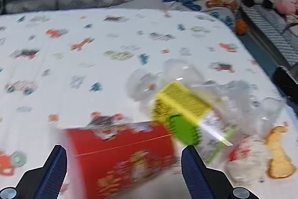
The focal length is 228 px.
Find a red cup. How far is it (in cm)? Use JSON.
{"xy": [123, 166], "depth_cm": 18.9}
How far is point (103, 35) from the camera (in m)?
0.446
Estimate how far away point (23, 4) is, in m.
1.132
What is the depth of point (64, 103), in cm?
31.6
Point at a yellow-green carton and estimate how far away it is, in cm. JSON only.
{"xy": [178, 110], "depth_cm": 25.6}
